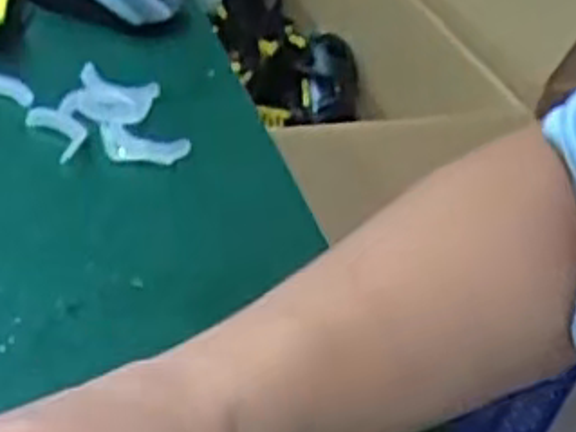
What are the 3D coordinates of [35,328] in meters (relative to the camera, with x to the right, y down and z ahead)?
(-0.108, 0.047, 0.428)

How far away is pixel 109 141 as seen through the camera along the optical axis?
1.820 feet

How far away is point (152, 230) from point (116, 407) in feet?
0.791

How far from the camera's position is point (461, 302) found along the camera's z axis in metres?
0.366

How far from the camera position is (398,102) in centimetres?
158.3

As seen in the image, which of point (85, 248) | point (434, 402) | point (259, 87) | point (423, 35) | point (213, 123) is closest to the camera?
point (434, 402)

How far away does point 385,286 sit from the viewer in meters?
0.352

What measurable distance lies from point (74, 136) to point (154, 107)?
0.223ft

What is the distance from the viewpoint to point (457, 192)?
0.391 metres

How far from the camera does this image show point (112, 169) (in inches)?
21.09

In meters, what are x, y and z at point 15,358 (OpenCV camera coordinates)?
(-0.113, 0.059, 0.413)

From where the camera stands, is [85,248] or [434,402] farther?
[85,248]

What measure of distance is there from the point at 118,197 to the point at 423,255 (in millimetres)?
204

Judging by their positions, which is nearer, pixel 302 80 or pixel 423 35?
pixel 302 80

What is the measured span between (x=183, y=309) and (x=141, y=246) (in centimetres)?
4.1

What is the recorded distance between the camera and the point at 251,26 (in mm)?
1077

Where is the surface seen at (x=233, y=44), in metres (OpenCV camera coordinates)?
(-0.054, -0.166, 1.024)

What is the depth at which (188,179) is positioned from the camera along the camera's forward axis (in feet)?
1.774

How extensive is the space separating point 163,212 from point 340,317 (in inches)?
7.72

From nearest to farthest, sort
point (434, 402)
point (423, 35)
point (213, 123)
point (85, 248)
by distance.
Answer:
point (434, 402) < point (85, 248) < point (213, 123) < point (423, 35)

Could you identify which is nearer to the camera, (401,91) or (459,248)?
(459,248)

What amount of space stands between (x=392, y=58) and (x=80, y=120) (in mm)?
987

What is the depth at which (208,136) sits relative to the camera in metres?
0.567
